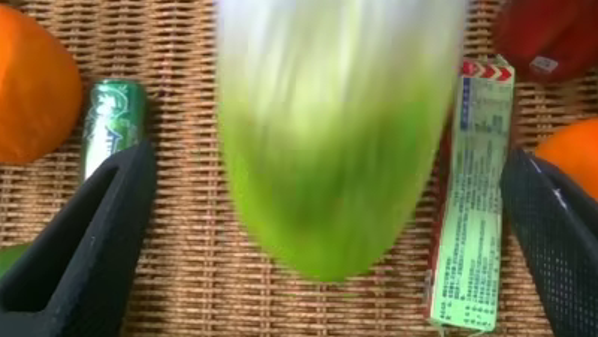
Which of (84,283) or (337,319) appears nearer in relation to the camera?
(84,283)

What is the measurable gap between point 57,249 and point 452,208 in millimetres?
177

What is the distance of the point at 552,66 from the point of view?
0.781 feet

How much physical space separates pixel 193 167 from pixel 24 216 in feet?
0.32

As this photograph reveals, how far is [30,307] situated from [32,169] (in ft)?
0.69

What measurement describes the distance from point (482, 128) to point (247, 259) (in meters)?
0.13

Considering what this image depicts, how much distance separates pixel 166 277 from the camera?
0.807 ft

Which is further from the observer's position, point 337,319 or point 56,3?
point 56,3

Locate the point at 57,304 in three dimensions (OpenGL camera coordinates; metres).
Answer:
(-0.039, -0.022, -0.077)

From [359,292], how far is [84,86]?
18.8cm

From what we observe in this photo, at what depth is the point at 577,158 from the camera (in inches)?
7.61

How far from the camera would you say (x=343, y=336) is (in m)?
0.23

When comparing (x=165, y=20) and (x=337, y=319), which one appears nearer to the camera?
(x=337, y=319)

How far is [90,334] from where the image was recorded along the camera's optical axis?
84 millimetres

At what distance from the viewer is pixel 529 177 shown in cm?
11.4

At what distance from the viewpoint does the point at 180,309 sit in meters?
0.24

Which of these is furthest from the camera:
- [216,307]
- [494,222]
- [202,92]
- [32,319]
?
[202,92]

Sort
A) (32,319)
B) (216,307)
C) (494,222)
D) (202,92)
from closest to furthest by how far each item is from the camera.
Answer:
1. (32,319)
2. (494,222)
3. (216,307)
4. (202,92)

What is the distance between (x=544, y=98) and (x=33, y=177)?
0.28 m

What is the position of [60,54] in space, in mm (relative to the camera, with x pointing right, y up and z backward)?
(-116, 55, -235)

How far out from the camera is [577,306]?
0.302ft

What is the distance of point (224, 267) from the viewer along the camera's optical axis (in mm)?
246

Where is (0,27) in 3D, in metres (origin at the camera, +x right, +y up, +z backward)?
(-0.130, 0.061, -0.210)
